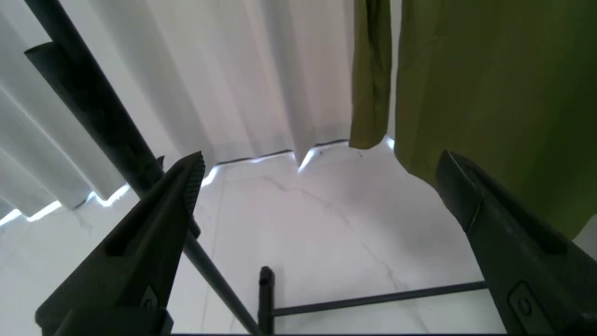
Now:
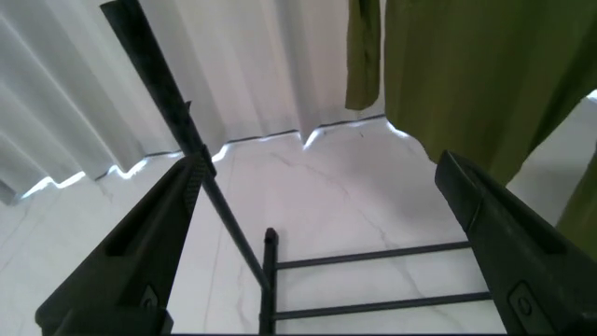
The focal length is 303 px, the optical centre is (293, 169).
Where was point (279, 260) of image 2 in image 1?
[276, 306]
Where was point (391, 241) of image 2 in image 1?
[399, 280]
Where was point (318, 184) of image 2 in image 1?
[316, 212]
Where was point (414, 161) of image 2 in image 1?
[419, 185]
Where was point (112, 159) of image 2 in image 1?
[90, 185]
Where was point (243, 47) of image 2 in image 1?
[231, 64]
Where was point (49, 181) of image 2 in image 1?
[18, 214]
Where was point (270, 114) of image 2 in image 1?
[261, 134]
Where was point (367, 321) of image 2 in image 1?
out of view
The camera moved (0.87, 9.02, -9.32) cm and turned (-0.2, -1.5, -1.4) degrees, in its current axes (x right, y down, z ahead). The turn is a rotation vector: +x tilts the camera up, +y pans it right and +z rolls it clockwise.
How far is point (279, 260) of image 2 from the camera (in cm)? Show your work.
In image 1: (276, 306)
Lens distortion: small
Without the rotation = (276, 306) rotated by (0.2, 1.5, 1.4) degrees = (281, 304)
Parallax in y = 304 - 260 = 44 px
Pixels from centre = 304 - 169 = 135 px
Depth = (focal length × move down - pixels from centre × move ahead) / parallax = (303 × 9.02 - 135 × (-9.32)) / 44 = (2733.06 - (-1258.2)) / 44 = 3991.26 / 44 = 90.7 cm
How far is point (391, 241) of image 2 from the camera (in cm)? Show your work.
In image 1: (399, 280)
Lens distortion: small
Without the rotation = (399, 280) rotated by (0.2, 1.5, 1.4) degrees = (405, 283)
Parallax in y = 283 - 241 = 42 px
Pixels from centre = 283 - 169 = 114 px
Depth = (focal length × move down - pixels from centre × move ahead) / parallax = (303 × 9.02 - 114 × (-9.32)) / 42 = (2733.06 - (-1062.48)) / 42 = 3795.54 / 42 = 90.4 cm
